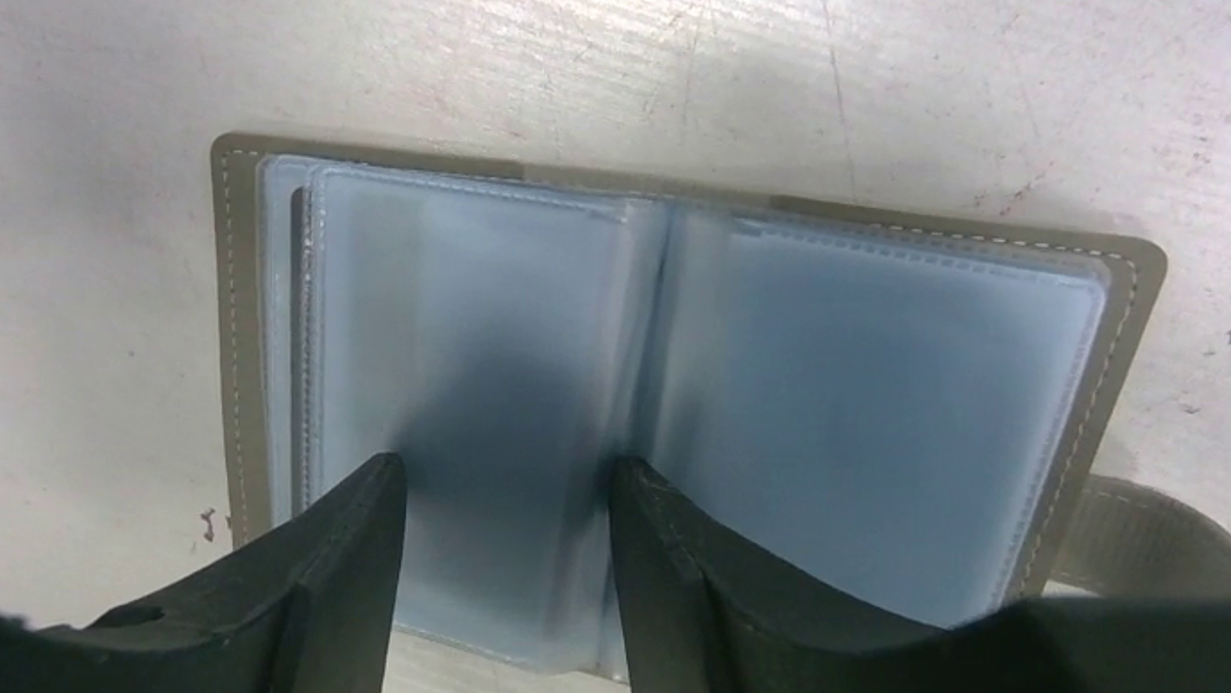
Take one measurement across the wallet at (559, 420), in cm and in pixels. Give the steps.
Real size ≈ 16.7 cm
Endpoints: (224, 384), (1085, 477)
Size in the image = √((1085 − 224)² + (477 − 384)²) = 866 px
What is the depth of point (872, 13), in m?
0.120
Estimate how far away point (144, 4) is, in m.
0.144
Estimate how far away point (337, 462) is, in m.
0.156
